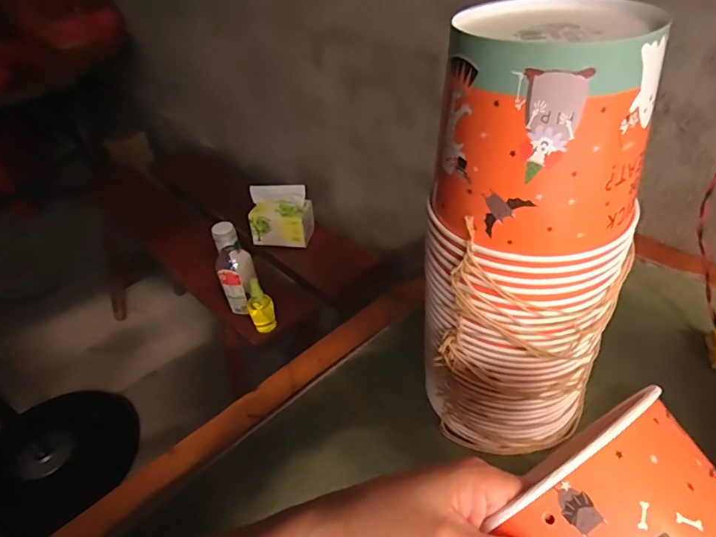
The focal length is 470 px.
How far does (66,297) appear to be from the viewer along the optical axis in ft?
4.903

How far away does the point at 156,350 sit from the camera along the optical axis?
4.942 ft

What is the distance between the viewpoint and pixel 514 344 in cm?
37.1

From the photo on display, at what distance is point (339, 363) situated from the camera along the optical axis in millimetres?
573

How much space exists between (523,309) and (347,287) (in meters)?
0.675

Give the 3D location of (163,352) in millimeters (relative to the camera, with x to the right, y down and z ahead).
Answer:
(-611, 265, 1501)

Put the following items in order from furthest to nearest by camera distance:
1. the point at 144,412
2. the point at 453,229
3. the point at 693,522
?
1. the point at 144,412
2. the point at 453,229
3. the point at 693,522

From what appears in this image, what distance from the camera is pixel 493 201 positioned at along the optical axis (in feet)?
1.015

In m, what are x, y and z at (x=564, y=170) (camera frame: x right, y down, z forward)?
(0.127, -0.061, 0.281)

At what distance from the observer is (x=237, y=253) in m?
0.887

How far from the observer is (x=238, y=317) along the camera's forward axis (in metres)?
0.947

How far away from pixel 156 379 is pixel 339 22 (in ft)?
3.740

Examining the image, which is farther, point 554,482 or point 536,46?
point 536,46

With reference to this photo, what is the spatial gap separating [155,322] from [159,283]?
19.7 cm

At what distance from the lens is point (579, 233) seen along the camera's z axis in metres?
0.306

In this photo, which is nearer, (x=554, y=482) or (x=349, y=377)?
(x=554, y=482)

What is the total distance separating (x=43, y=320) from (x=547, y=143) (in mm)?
1675

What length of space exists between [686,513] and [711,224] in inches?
22.70

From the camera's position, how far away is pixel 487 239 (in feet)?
1.063

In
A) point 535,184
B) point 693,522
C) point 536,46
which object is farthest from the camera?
point 535,184

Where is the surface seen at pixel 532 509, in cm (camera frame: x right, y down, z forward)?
(8.5, 11.7, 22.2)

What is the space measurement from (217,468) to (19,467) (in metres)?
1.032

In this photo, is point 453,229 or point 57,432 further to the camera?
point 57,432
